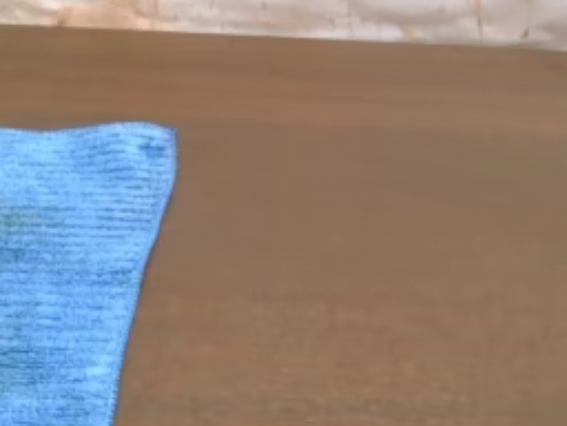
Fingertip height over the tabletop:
0.172 m
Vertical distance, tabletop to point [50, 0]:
0.021 m
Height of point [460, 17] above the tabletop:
0.023 m
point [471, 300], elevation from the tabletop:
0.000 m
